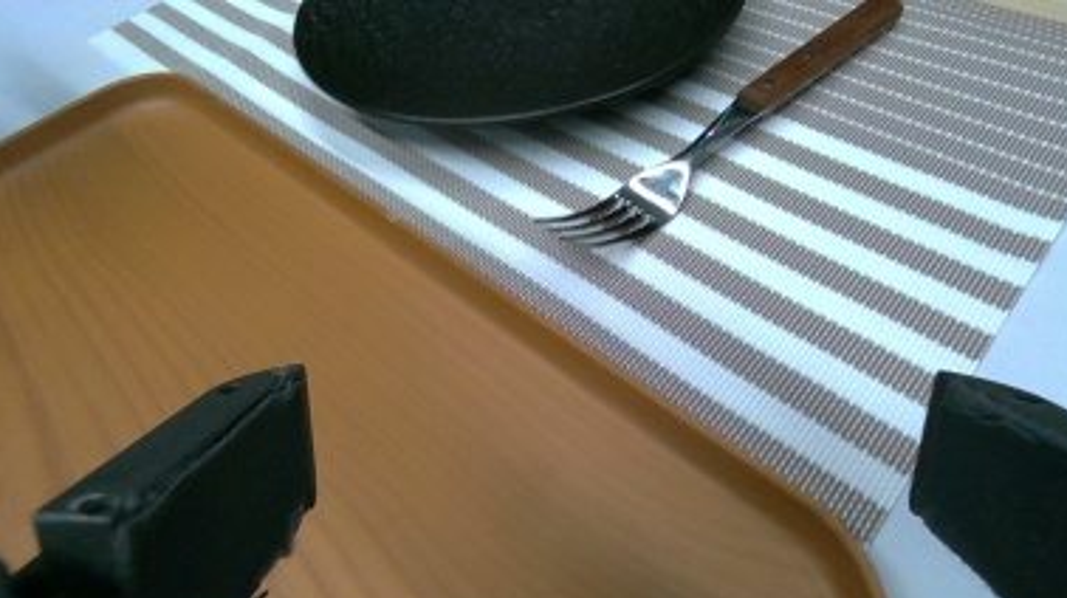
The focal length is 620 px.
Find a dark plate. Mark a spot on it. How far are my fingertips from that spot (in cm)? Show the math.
Where the fingertips would meet: at (597, 374), depth ≈ 11.2 cm
Dark plate: at (436, 63), depth ≈ 27.6 cm
Forward = object depth - fingertip depth = 27.6 - 11.2 = 16.4 cm
Right of the fingertips ≈ -6.0 cm
Down from the fingertips ≈ -13.1 cm
Straight-line distance = √(forward² + right² + down²) = √(16.4² + (-6.0)² + (-13.1)²) = 21.8 cm
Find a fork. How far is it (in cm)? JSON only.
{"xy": [639, 207], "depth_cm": 22.4}
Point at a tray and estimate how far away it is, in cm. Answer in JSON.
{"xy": [549, 534], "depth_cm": 15.8}
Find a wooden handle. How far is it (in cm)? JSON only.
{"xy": [803, 77], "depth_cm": 24.4}
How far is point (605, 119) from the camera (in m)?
0.257
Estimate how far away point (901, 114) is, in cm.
24.1
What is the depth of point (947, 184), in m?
0.217
